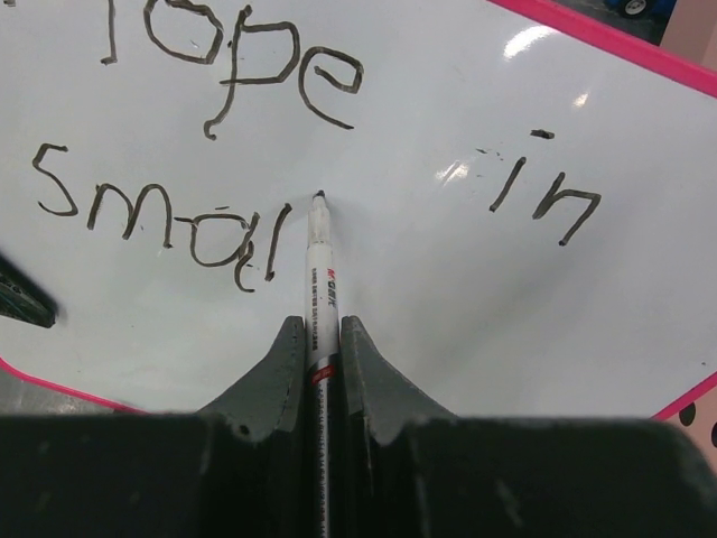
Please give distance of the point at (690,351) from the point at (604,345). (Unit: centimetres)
3.6 centimetres
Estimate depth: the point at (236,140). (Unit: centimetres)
17.4 centimetres
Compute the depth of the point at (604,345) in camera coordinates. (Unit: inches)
8.6 inches
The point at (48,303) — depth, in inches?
9.4 inches
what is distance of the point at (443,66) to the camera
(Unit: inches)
6.1 inches
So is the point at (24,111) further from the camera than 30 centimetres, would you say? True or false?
false
